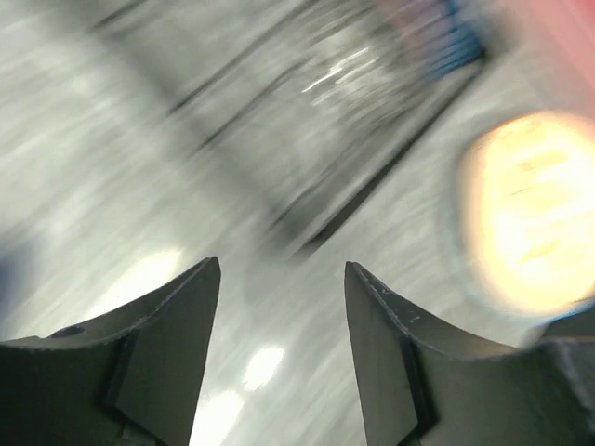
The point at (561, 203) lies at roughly 0.394m from the camera.
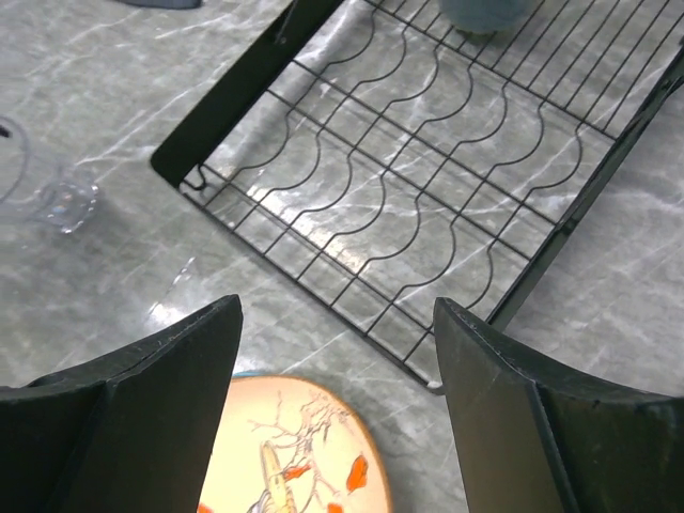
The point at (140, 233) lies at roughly 0.394m from the camera.
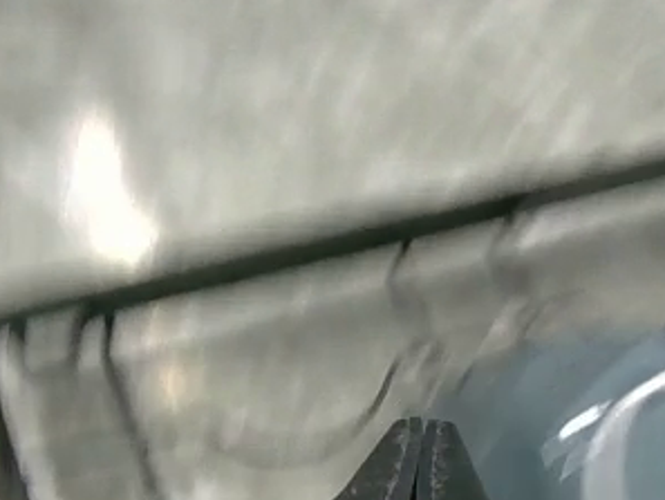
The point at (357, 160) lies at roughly 0.318m from the camera.
